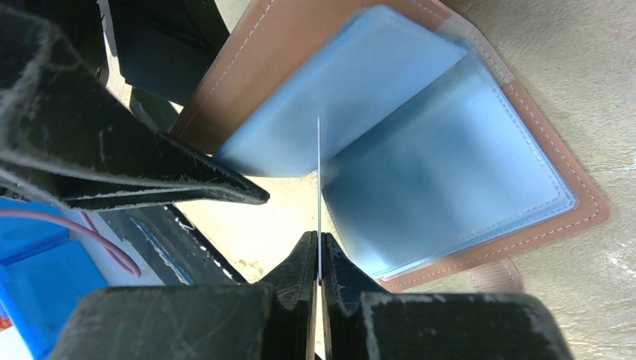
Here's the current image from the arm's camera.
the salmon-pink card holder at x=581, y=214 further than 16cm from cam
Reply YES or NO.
NO
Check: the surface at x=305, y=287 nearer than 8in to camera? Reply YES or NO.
YES
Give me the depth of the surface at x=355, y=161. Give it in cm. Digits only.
15.3
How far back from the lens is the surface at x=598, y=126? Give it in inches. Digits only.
4.3
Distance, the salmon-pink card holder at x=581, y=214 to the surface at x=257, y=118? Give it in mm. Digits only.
122
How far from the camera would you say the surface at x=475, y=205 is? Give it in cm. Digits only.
12.8
